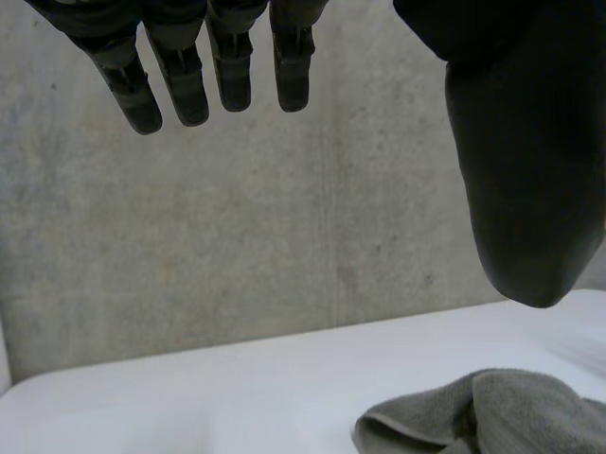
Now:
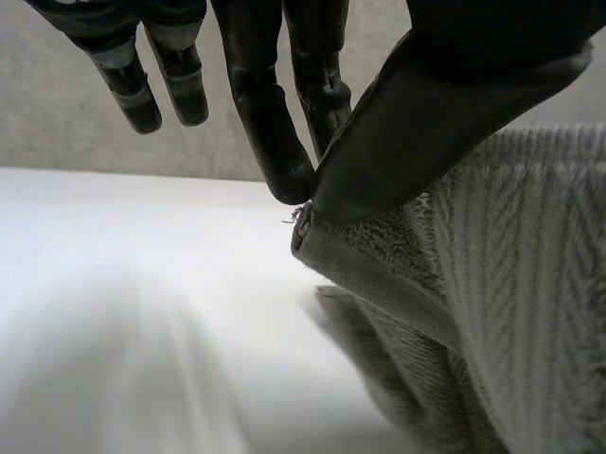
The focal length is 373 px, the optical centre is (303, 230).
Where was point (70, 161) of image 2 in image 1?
[219, 337]
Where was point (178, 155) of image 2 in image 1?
[301, 314]
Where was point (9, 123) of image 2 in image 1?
[176, 318]
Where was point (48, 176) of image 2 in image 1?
[207, 357]
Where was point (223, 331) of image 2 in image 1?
out of view
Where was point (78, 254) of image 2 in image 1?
out of view
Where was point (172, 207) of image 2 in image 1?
[311, 380]
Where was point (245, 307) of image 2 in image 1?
out of view
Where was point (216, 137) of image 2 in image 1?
[330, 292]
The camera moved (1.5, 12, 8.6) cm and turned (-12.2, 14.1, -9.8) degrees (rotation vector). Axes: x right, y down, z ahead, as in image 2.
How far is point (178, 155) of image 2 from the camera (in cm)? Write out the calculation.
Same point in image 1: (301, 314)
Lens distortion: small
Corrected for the turn = (301, 314) rotated by (12.2, -14.1, 9.8) degrees = (201, 225)
Shift in y = 225 − 155 = 70 px
Pixels from centre = 225 − 230 = -5 px
Depth = (focal length × move down − pixels from centre × move ahead) ÷ shift = (373 × 12 − (-5) × 8.6) ÷ 70 = (4476 − (-43)) ÷ 70 = 4519 ÷ 70 = 64.6 cm
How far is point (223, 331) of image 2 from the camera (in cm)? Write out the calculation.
Same point in image 1: out of view, so can't triangulate
Estimated depth ≈ 25.0 cm
